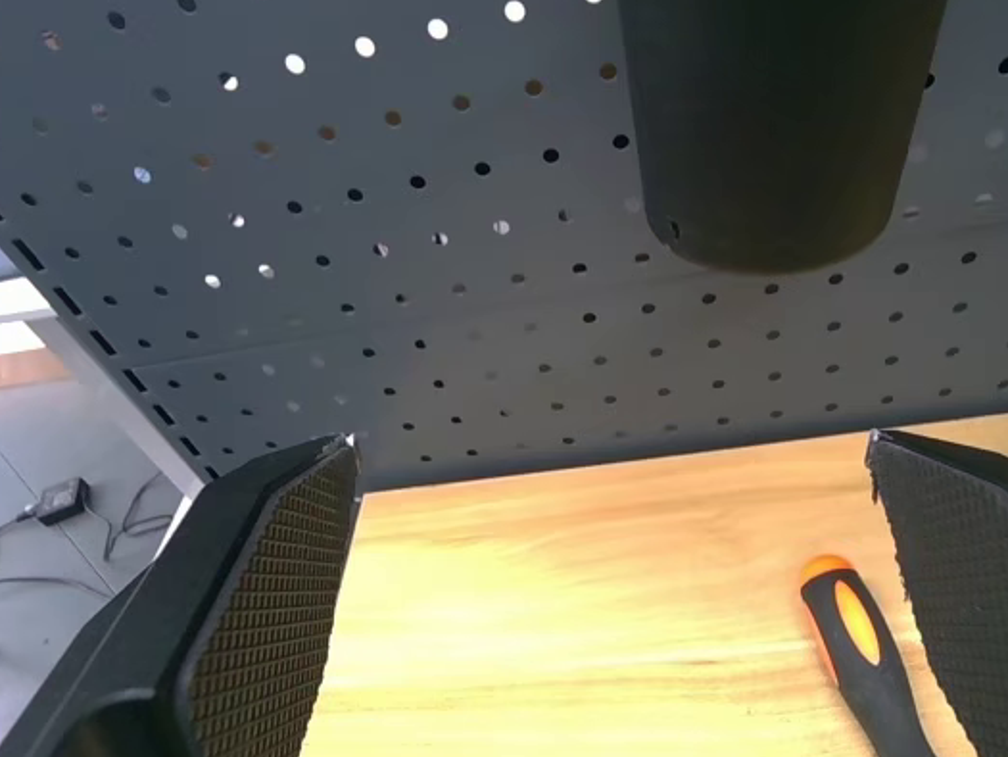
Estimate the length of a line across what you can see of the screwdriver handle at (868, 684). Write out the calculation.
Actual span ≈ 2.2 cm
Edges: (843, 697), (902, 669)
Span in pixels = √((902 - 843)² + (697 - 669)²) = 65 px
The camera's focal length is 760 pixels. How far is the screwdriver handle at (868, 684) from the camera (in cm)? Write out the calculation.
Distance from the camera = focal length · actual span / span in pixels = 760 · 2.2 / 65 = 25.7 cm
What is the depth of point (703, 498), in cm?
32.7
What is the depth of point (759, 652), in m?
0.29
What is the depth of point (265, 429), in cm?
38.6
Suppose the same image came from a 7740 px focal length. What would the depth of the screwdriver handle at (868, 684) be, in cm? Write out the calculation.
Distance from the camera = focal length · actual span / span in pixels = 7740 · 2.2 / 65 = 262.0 cm
